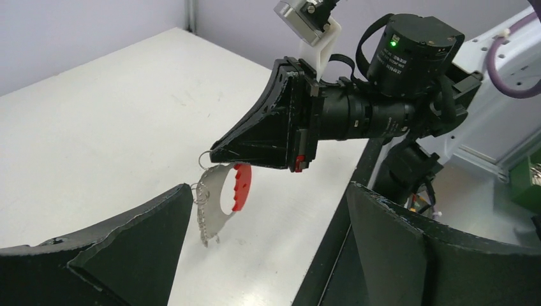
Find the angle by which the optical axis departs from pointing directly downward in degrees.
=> ~44 deg
